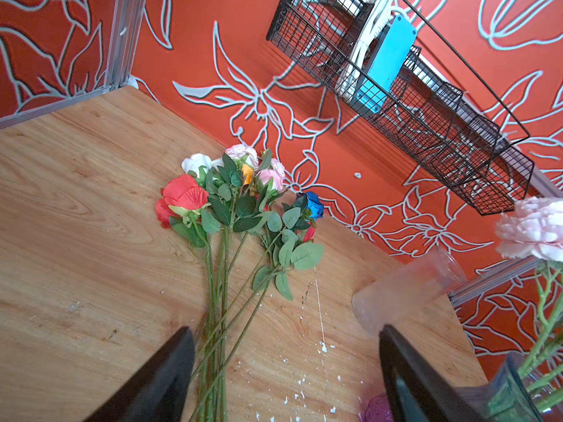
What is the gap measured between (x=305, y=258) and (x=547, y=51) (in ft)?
1.97

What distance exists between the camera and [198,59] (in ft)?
1.75

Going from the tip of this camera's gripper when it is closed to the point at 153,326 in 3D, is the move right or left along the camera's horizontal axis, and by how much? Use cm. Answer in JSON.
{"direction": "left", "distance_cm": 15.4}

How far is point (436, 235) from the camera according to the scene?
0.73 metres

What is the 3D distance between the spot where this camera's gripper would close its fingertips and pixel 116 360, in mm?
253

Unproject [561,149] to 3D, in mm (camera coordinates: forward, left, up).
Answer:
(537, -654, 134)

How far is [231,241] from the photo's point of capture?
1.422 ft

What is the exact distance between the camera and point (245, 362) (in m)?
0.32

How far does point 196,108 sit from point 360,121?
0.41 m

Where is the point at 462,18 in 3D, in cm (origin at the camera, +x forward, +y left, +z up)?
(43.1, -34.2, 34.2)

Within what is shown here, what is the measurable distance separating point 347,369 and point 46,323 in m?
0.41

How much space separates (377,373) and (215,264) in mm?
343

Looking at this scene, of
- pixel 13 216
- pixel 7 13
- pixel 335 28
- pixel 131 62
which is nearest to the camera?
pixel 13 216

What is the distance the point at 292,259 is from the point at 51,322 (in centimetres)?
32.1

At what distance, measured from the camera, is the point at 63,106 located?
0.47 m

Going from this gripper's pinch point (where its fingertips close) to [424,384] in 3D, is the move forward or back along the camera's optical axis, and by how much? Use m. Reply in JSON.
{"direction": "back", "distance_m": 0.029}

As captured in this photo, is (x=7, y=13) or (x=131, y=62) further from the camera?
(x=131, y=62)

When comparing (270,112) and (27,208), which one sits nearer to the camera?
(27,208)

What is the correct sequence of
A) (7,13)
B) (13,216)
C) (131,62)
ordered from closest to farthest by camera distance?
(13,216) → (7,13) → (131,62)

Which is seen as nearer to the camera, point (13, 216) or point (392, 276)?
point (13, 216)

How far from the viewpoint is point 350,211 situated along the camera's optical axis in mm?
714

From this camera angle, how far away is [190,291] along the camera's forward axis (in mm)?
339

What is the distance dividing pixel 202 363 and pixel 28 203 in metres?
0.28

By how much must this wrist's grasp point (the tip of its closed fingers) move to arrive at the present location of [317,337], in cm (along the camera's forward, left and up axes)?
(31.3, -6.0, -15.3)

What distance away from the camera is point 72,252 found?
28.9cm

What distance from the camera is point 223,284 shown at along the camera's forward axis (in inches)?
14.63

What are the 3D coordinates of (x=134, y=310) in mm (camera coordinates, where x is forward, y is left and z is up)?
(288, 175, -111)
